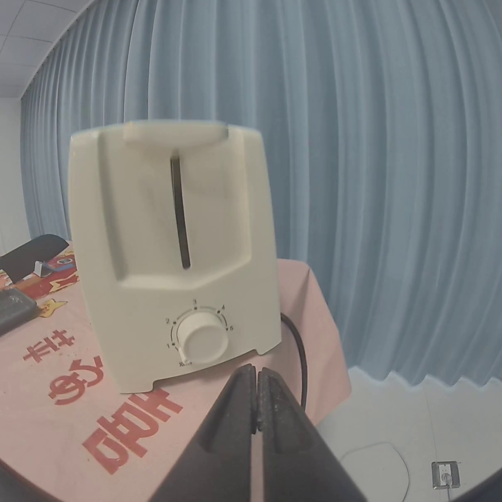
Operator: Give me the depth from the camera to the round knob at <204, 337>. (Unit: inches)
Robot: 5 inches
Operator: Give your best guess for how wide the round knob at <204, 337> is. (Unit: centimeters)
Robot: 3 centimeters
